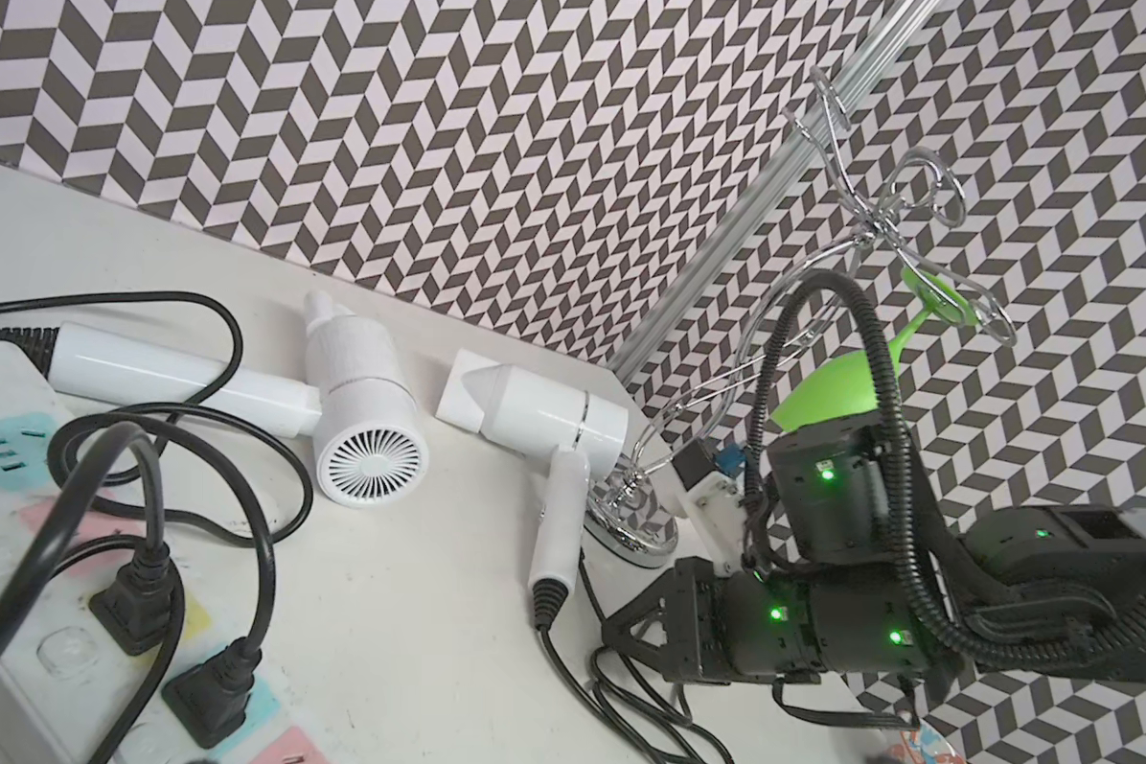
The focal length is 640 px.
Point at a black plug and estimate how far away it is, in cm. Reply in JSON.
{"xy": [206, 696], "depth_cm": 23.3}
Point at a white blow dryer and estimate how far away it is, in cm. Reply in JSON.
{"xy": [538, 416], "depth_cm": 54.5}
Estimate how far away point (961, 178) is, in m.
0.750
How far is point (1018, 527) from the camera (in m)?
0.300
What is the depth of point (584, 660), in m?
0.445
